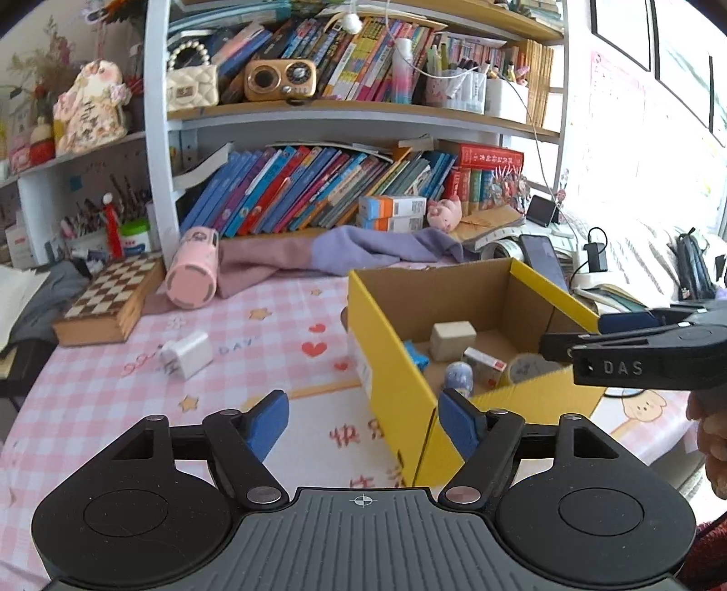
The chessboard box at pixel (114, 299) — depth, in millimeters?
I'd say 444 millimeters.

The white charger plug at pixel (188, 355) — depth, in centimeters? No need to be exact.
It's roughly 37 centimeters from the lens.

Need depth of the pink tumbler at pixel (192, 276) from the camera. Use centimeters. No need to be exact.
Roughly 48 centimeters.

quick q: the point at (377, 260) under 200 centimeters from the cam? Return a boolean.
True

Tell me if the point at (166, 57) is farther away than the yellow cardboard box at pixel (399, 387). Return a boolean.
True

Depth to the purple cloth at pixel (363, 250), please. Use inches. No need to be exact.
26 inches, roughly.

